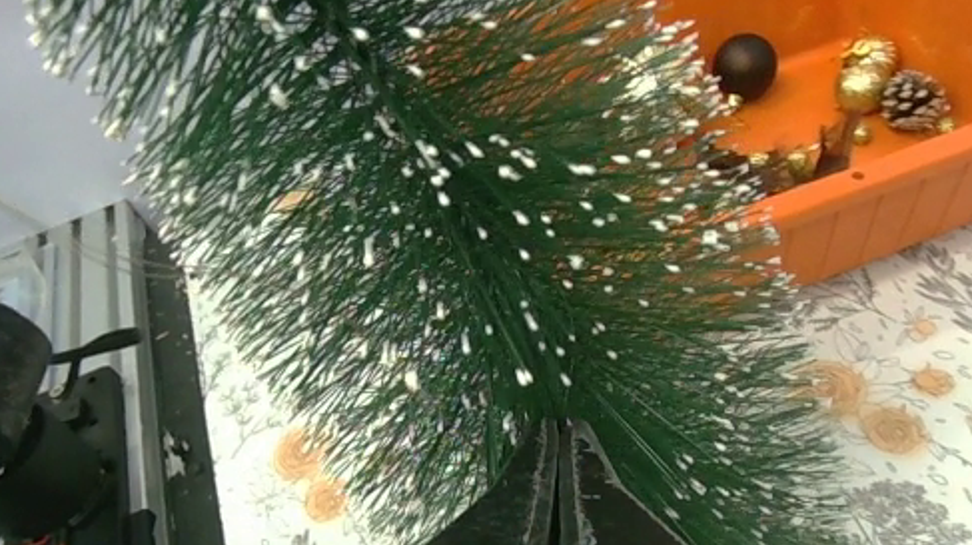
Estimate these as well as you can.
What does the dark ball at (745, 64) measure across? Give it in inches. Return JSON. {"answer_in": 1.8}
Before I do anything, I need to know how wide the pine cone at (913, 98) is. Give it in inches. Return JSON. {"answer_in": 1.6}
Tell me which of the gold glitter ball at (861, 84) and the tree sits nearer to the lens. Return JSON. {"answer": "tree"}
